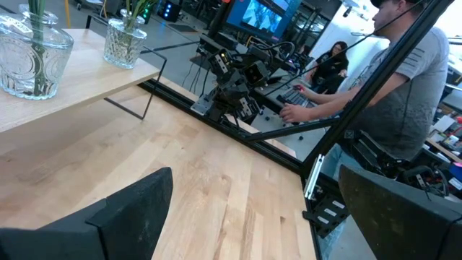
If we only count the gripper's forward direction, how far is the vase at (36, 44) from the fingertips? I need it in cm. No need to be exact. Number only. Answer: 17
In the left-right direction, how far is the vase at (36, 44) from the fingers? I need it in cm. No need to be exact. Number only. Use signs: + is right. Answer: -22
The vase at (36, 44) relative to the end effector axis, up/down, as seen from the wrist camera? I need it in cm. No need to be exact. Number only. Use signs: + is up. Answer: 6
